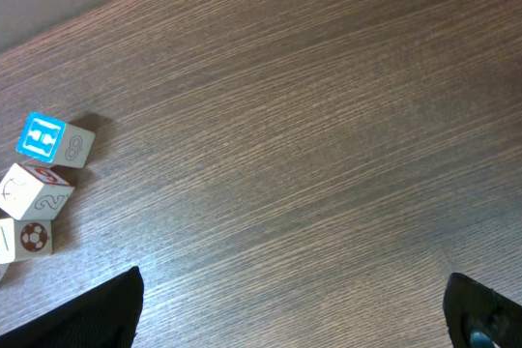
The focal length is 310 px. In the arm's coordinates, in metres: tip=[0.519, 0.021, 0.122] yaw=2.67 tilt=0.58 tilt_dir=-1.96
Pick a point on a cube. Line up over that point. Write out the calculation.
Cube: pixel (55, 141)
Where the gripper would land: (304, 249)
Offset right in the picture ~ -0.172 m
Offset up in the picture ~ 0.073 m
Picture right, in the arm's axes = (cos(yaw), sin(yaw)) = (cos(2.67), sin(2.67)) = (-0.891, 0.454)
Picture up, in the arm's axes = (-sin(yaw), cos(yaw)) = (-0.454, -0.891)
Move = offset right * picture right + offset up * picture up = -0.172 * (-0.891, 0.454) + 0.073 * (-0.454, -0.891) = (0.120, -0.143) m
New position = tip + move = (0.519, 0.021) + (0.120, -0.143) = (0.639, -0.122) m
Distance to move = sqrt(0.120**2 + (-0.143)**2) = 0.187 m
Lined up before the move (within 0.02 m)? 0.187 >= 0.02, so no
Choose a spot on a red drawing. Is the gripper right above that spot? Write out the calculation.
Red drawing: pixel (33, 237)
Where the gripper would land: (304, 249)
Offset right in the picture ~ -0.193 m
Offset up in the picture ~ 0.007 m
Picture right, in the arm's axes = (cos(yaw), sin(yaw)) = (cos(2.67), sin(2.67)) = (-0.891, 0.454)
Picture up, in the arm's axes = (-sin(yaw), cos(yaw)) = (-0.454, -0.891)
Move = offset right * picture right + offset up * picture up = -0.193 * (-0.891, 0.454) + 0.007 * (-0.454, -0.891) = (0.169, -0.094) m
New position = tip + move = (0.519, 0.021) + (0.169, -0.094) = (0.688, -0.073) m
Distance to move = sqrt(0.169**2 + (-0.094)**2) = 0.193 m
Lined up (within 0.02 m)? 0.193 >= 0.02, so no
